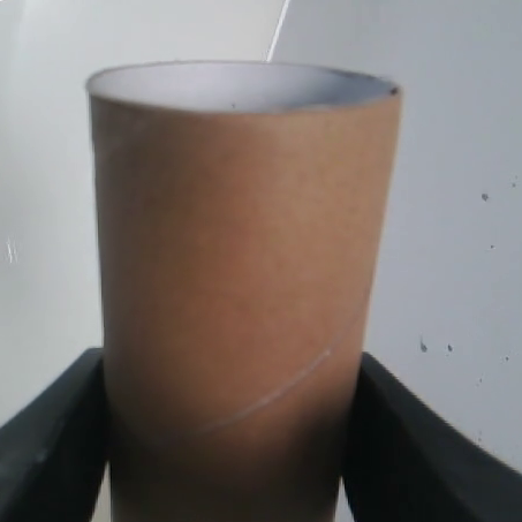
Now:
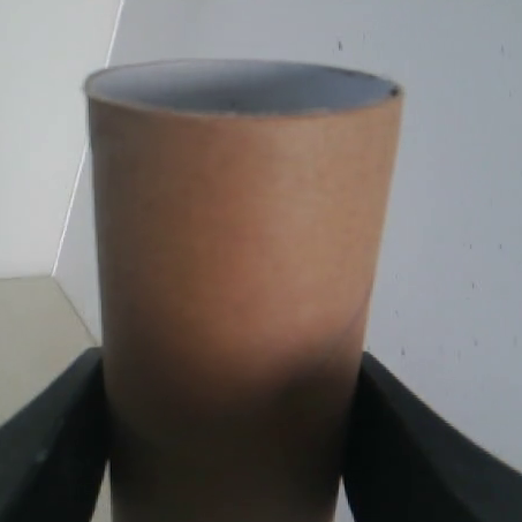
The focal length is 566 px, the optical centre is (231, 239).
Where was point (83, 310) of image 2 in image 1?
hidden
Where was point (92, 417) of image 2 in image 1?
on the gripper
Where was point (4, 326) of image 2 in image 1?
hidden
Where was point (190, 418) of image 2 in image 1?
moved
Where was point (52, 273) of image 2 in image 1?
hidden
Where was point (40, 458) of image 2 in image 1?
on the gripper
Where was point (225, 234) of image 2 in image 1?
moved
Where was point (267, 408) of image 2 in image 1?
moved
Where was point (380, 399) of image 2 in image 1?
on the gripper
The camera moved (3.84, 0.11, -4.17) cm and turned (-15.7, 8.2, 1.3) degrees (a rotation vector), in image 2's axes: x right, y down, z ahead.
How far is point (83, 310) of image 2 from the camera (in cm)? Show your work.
In image 1: hidden, so can't triangulate
Estimated depth ≈ 95.0 cm
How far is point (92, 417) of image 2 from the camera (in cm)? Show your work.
In image 1: it moves with the camera, so can't triangulate
Estimated depth ≈ 10.0 cm
